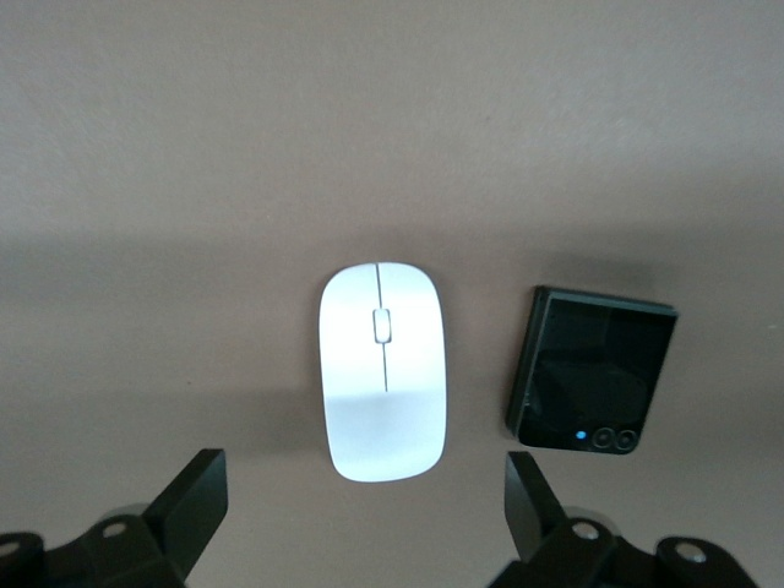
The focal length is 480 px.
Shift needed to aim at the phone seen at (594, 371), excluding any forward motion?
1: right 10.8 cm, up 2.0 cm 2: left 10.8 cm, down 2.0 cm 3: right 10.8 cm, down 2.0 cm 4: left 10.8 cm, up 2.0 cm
1
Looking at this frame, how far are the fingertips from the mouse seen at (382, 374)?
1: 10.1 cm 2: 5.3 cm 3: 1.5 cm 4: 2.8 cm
2
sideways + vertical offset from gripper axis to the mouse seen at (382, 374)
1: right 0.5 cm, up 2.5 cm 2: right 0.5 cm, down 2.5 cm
1
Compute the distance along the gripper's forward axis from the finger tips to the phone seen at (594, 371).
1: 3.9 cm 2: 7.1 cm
2
